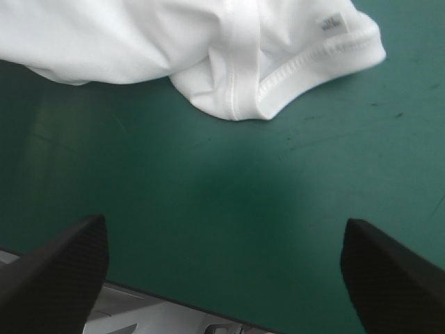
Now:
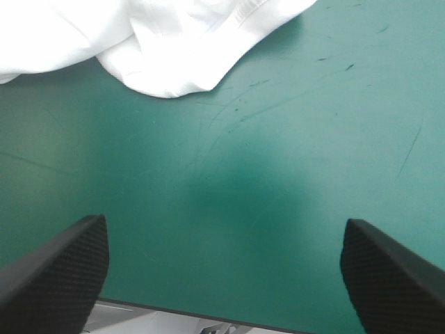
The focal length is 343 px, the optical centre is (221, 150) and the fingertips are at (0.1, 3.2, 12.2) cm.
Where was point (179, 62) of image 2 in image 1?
[245, 90]
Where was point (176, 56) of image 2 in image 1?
[244, 84]
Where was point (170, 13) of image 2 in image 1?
[249, 50]
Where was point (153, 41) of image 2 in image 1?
[225, 69]
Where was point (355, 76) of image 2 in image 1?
[402, 124]
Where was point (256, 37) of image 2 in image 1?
[320, 78]
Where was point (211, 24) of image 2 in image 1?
[276, 59]
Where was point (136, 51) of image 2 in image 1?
[207, 75]
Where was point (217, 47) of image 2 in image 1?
[282, 82]
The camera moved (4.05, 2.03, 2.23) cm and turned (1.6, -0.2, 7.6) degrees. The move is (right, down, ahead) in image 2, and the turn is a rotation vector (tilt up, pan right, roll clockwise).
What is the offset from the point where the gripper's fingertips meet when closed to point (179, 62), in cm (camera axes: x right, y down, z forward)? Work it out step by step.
Same point in image 1: (245, 90)
Lens distortion: small
Without the rotation = (245, 90) rotated by (-1.6, 0.2, -7.6) degrees = (239, 97)
Disparity in x = 239 - 179 = 60 px
Pixels from centre = 239 - 221 = 18 px
Depth = (focal length * move right - pixels from centre * move ahead) / disparity = (343 * 4.05 - 18 * 2.23) / 60 = (1389.15 - 40.14) / 60 = 1349.01 / 60 = 22.5 cm
Right of the camera = (x - centre x) * depth / focal length = (179 - 221) * 22.5 / 343 = -2.8 cm
Down from the camera = (y - centre y) * depth / focal length = (62 - 150) * 22.5 / 343 = -5.8 cm
From the fingertips = (right, down, depth) - fingertips = (-2.8, -5.8, 22.5) - (0.1, 3.2, 12.2) = (-2.9, -9.0, 10.3) cm
If I closed now, would that point be between the fingertips? no
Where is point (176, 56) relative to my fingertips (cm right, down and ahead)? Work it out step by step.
Same point in image 1: (244, 84)
Lens distortion: small
Without the rotation = (244, 84) rotated by (-1.6, 0.2, -7.6) degrees = (237, 91)
Disparity in x = 237 - 176 = 61 px
Pixels from centre = 237 - 221 = 16 px
Depth = (focal length * move right - pixels from centre * move ahead) / disparity = (343 * 4.05 - 16 * 2.23) / 61 = (1389.15 - 35.68) / 61 = 1353.47 / 61 = 22.2 cm
Right of the camera = (x - centre x) * depth / focal length = (176 - 221) * 22.2 / 343 = -2.9 cm
Down from the camera = (y - centre y) * depth / focal length = (56 - 150) * 22.2 / 343 = -6.1 cm
From the fingertips = (right, down, depth) - fingertips = (-2.9, -6.1, 22.2) - (0.1, 3.2, 12.2) = (-3.0, -9.3, 10.0) cm
If I closed now, would that point be between the fingertips? no
